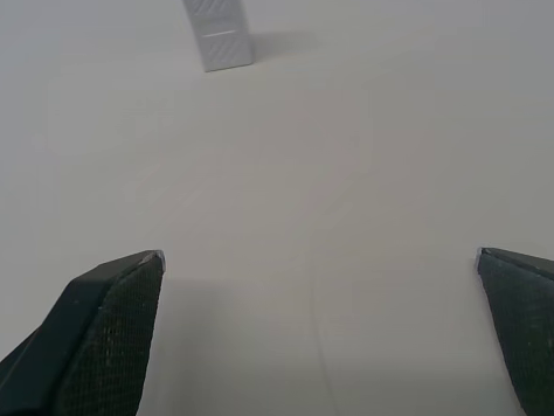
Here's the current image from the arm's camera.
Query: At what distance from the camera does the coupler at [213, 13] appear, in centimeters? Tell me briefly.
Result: About 15.6 cm from the camera.
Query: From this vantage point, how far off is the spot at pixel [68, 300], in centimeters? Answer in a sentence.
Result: The spot at pixel [68, 300] sits about 7.0 cm away.
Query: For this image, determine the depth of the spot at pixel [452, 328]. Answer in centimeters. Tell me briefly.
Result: Approximately 9.5 cm.
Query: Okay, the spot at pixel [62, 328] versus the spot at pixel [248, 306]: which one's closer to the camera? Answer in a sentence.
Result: Pretty sure it's the spot at pixel [62, 328].
